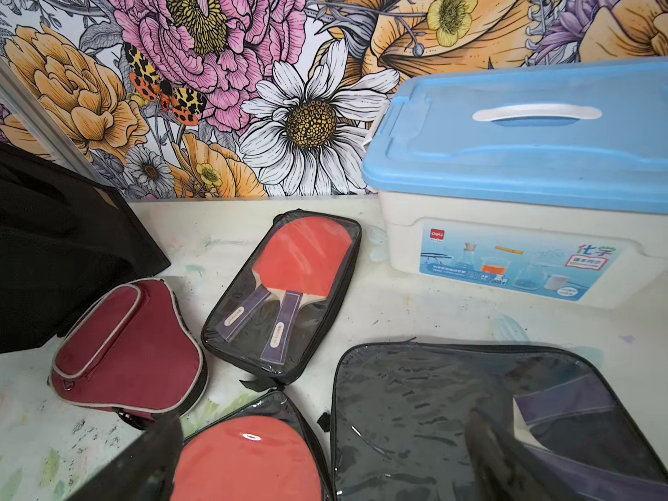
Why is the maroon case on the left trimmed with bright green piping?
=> The piping on the maroon case is not green; it is a pale greyish-white.
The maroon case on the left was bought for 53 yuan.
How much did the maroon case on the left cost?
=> The maroon case cost 53 yuan.
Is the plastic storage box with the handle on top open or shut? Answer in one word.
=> Shut
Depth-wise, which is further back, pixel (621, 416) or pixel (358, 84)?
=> Pixel (358, 84).
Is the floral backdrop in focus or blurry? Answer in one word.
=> Focused
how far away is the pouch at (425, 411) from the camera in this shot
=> 29.1 centimeters.
